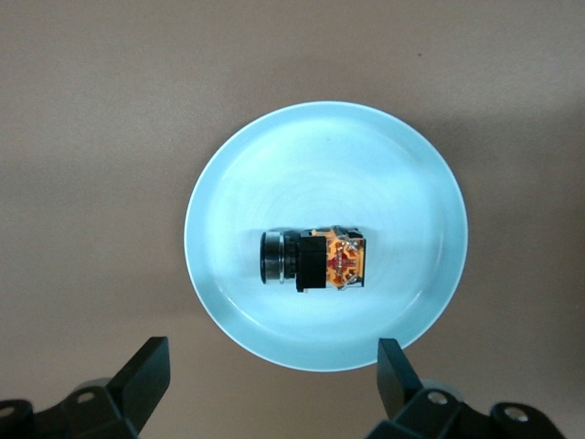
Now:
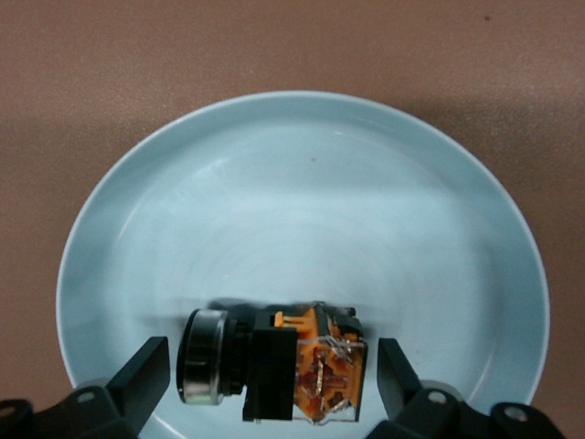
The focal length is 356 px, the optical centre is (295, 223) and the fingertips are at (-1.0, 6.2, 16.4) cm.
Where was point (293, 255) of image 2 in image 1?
[319, 197]
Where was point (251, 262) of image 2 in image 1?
[294, 203]
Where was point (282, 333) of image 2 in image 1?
[316, 237]
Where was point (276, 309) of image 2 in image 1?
[311, 229]
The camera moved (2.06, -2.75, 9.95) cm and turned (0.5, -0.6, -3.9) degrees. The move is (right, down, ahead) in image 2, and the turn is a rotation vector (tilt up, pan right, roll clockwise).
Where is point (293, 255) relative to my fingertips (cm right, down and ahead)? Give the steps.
Match in image 1: (319, 197)
Lens distortion: small
Corrected for the turn = (319, 197) rotated by (-0.5, 0.6, 3.9) degrees = (324, 202)
Disparity in y = 202 - 255 = -53 px
Pixels from centre = 202 - 223 = -21 px
Depth = (focal length * move down - pixels from centre * move ahead) / disparity = (356 * (-2.75) - (-21) * 9.95) / (-53) = (-979 - (-208.95)) / (-53) = -770.05 / (-53) = 14.5 cm
Right of the camera = (x - centre x) * depth / focal length = (293 - 295) * 14.5 / 356 = -0.1 cm
Down from the camera = (y - centre y) * depth / focal length = (255 - 223) * 14.5 / 356 = 1.3 cm
From the fingertips = (right, down, depth) - fingertips = (-0.1, 1.3, 14.5) - (-1.0, 6.2, 16.4) = (0.9, -4.9, -1.9) cm
Is that point where the fingertips would close? no
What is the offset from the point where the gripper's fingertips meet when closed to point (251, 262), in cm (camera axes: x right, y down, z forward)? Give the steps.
Match in image 1: (294, 203)
Lens distortion: small
Corrected for the turn = (294, 203) rotated by (-0.5, 0.6, 3.9) degrees = (299, 206)
Disparity in y = 206 - 262 = -56 px
Pixels from centre = 206 - 223 = -17 px
Depth = (focal length * move down - pixels from centre * move ahead) / disparity = (356 * (-2.75) - (-17) * 9.95) / (-56) = (-979 - (-169.15)) / (-56) = -809.85 / (-56) = 14.5 cm
Right of the camera = (x - centre x) * depth / focal length = (251 - 295) * 14.5 / 356 = -1.8 cm
Down from the camera = (y - centre y) * depth / focal length = (262 - 223) * 14.5 / 356 = 1.6 cm
From the fingertips = (right, down, depth) - fingertips = (-1.8, 1.6, 14.5) - (-1.0, 6.2, 16.4) = (-0.8, -4.6, -1.9) cm
Is that point where the fingertips would close? no
